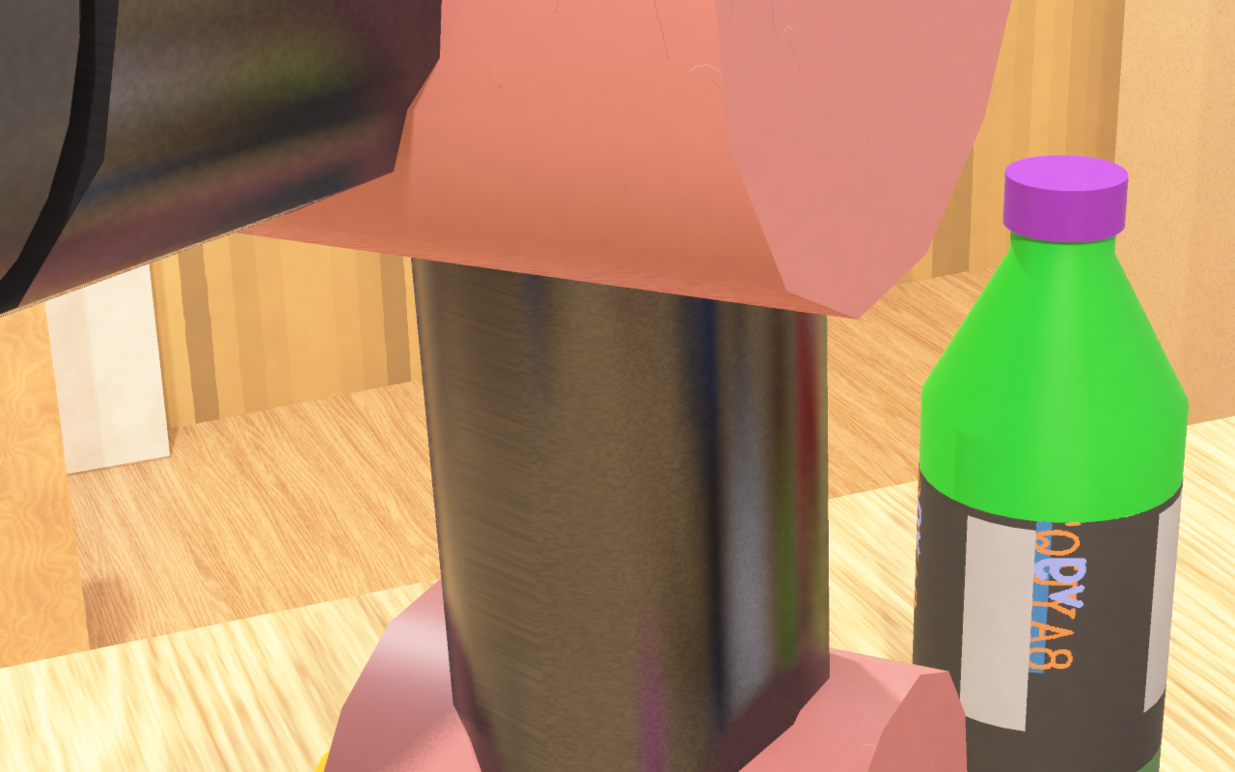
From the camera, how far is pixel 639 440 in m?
0.34

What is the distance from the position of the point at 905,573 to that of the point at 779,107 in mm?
625

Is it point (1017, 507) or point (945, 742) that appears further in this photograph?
point (1017, 507)

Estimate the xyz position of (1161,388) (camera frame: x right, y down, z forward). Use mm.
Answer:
(135, 1, 554)

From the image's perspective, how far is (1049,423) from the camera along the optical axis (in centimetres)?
54.4

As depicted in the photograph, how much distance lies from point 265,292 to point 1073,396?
7.820 feet

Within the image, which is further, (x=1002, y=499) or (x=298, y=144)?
(x=1002, y=499)

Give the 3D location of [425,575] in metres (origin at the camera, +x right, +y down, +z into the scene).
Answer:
(-0.212, 0.210, 2.470)

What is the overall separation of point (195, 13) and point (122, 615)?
7.651 feet

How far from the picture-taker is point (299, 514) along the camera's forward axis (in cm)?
262.0

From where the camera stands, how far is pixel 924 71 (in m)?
0.20

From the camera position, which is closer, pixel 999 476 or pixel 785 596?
pixel 785 596

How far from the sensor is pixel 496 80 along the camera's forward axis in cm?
16.5

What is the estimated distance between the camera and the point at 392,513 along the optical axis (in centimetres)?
261.7

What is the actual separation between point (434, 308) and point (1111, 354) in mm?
251

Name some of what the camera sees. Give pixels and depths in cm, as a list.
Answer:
- bottle (1053, 492): 54.8 cm

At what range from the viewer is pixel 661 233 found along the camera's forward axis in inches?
6.84

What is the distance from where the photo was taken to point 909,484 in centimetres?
84.8
